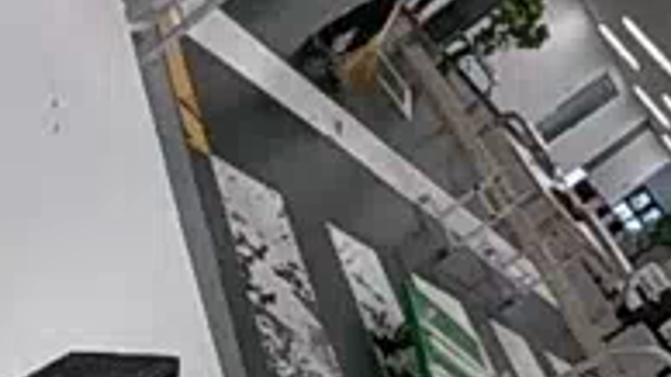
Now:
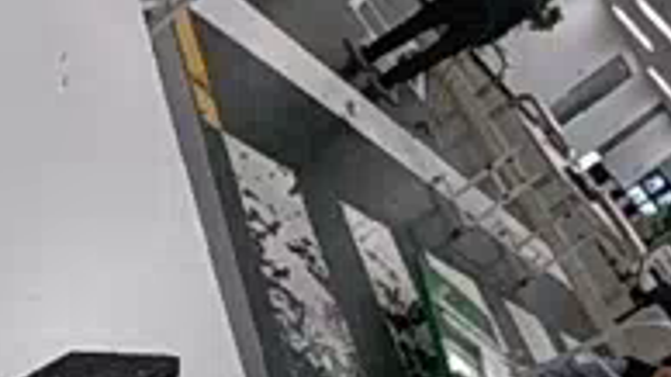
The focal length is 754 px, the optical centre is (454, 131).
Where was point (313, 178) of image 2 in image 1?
[300, 200]
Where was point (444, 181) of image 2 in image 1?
[431, 201]
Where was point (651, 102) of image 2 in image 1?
[637, 119]
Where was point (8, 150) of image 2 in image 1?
[2, 207]
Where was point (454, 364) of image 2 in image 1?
out of view
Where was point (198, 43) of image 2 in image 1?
[187, 66]
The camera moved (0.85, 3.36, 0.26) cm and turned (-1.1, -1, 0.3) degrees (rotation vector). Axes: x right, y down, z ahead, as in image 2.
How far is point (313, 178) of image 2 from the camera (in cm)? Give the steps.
Same point in image 1: (300, 200)
Lens distortion: small
With the camera's turn undone = (300, 200) rotated by (1.1, 1, -0.3) degrees = (314, 186)
Disparity in y = 186 - 178 = 8 px, too small to triangulate
Estimated depth ≈ 322.8 cm
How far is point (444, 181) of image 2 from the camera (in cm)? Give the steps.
Same point in image 1: (431, 201)
Lens distortion: small
With the camera's turn undone = (431, 201) rotated by (1.1, 1, -0.3) degrees = (445, 186)
Disparity in y = 186 - 181 = 5 px, too small to triangulate
Estimated depth ≈ 531.1 cm
